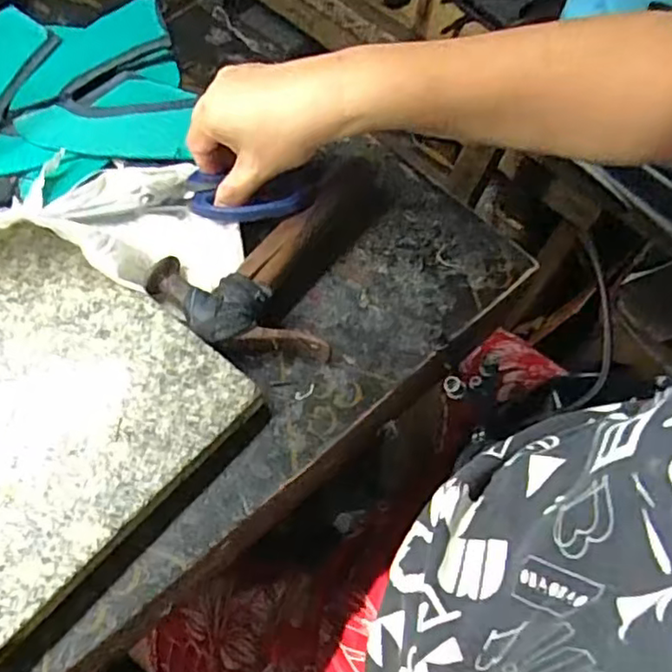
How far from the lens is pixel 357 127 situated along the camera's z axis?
37.8cm

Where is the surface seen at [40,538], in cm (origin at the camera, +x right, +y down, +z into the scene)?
(-15.4, 10.5, 30.2)

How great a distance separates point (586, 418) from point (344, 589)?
210 mm

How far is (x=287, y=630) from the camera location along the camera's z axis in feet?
1.591

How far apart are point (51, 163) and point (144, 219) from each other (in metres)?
0.087

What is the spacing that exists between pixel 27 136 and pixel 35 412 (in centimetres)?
24.4

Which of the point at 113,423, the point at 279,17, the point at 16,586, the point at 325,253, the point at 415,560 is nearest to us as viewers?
the point at 16,586

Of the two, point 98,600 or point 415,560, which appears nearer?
point 98,600

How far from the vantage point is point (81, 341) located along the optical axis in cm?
36.5

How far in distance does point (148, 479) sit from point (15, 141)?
0.302 m

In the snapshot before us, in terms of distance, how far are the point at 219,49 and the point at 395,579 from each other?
0.455m

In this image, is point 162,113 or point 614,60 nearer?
point 614,60

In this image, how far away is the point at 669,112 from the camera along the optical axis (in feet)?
1.207

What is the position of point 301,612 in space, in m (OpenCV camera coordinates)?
(-0.031, 0.222, 0.491)

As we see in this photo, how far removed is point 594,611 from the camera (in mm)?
261

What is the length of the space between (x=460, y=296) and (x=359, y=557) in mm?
217

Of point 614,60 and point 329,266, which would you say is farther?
point 329,266

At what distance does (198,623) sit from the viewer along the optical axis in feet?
1.669

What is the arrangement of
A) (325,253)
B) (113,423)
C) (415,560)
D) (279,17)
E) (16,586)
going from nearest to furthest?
(16,586), (113,423), (415,560), (325,253), (279,17)

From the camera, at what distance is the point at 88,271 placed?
0.390 m

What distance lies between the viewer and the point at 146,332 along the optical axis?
37.3cm

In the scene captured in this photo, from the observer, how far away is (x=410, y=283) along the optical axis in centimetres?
44.0

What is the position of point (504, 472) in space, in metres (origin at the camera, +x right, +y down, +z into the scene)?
(0.098, 0.083, 0.393)
